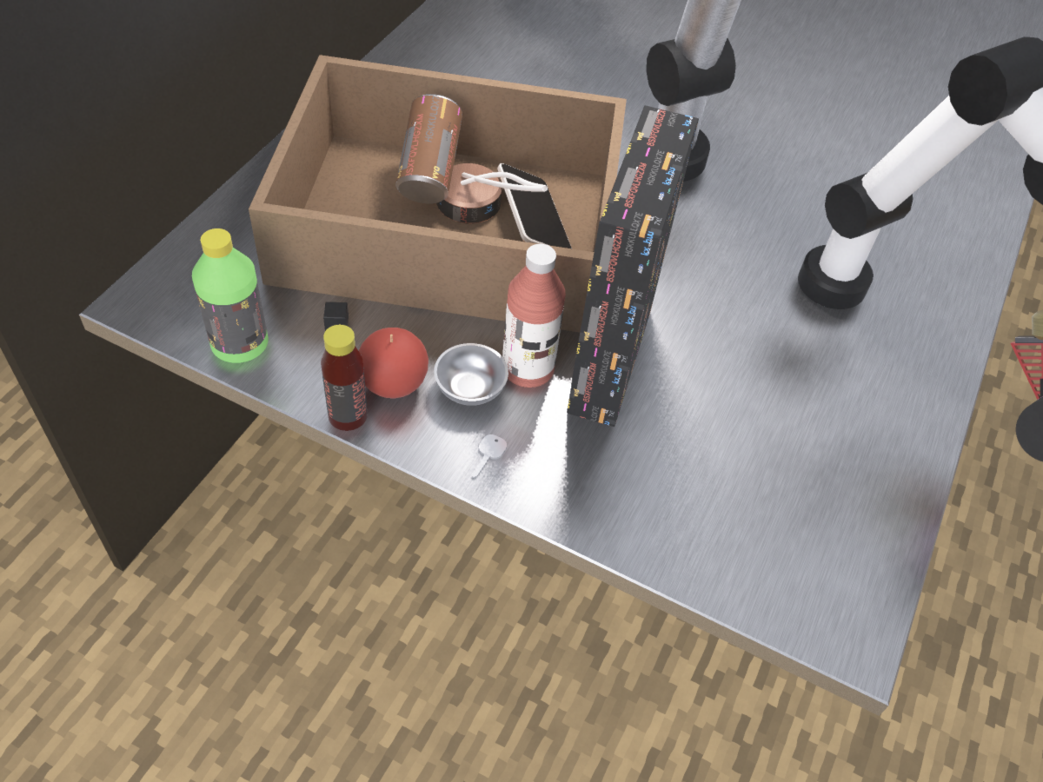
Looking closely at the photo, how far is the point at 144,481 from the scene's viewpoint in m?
1.738

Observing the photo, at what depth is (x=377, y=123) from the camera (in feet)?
4.466

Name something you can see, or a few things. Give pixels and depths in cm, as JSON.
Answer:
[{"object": "key", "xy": [490, 450], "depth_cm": 108.4}]

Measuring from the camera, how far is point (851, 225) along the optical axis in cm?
115.6

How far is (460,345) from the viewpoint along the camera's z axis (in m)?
1.139

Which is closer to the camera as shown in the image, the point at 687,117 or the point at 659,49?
the point at 687,117

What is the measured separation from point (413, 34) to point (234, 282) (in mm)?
680

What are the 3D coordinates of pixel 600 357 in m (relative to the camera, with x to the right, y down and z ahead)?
(0.081, -0.034, 1.038)

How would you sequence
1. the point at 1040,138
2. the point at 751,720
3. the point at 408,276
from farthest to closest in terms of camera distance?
the point at 751,720 > the point at 408,276 > the point at 1040,138

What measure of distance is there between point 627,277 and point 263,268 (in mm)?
477

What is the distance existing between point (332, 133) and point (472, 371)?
0.450m

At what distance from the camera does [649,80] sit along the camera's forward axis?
131.2cm

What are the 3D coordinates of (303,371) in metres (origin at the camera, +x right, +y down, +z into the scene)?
(-0.245, -0.022, 1.137)

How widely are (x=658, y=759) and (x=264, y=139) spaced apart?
3.941 ft

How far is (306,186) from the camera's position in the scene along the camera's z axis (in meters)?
1.290

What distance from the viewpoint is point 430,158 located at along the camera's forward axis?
48.46 inches

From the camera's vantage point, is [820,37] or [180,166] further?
[820,37]

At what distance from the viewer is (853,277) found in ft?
4.051
